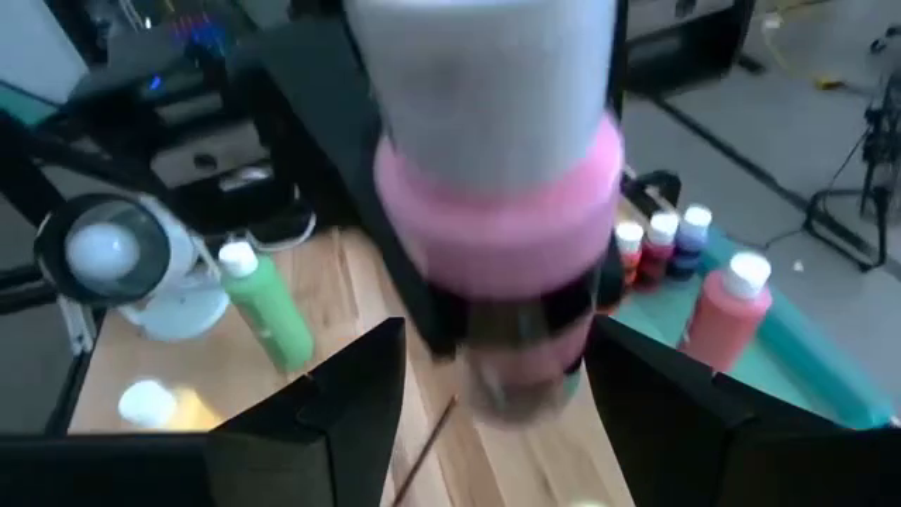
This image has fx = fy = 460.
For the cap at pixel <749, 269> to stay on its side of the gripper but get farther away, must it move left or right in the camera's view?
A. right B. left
A
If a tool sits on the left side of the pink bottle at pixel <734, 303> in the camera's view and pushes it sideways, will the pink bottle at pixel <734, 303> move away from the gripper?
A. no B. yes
B
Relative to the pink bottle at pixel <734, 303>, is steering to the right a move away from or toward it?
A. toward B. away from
A
